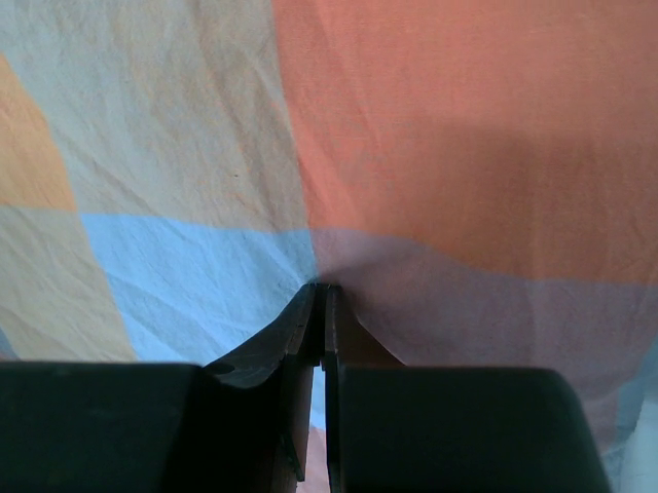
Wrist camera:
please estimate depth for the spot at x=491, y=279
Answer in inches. The camera is 4.7 inches from the spot at x=491, y=279.
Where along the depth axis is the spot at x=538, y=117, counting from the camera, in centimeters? 9.2 centimeters, roughly.
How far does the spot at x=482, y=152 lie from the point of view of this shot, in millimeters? Its depth is about 100 millimeters.
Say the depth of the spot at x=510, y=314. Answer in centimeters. 12.3 centimeters from the camera.
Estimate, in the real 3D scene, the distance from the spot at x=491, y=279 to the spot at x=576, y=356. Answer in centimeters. About 3.6 centimeters.
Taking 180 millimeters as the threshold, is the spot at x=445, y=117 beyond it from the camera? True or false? False.
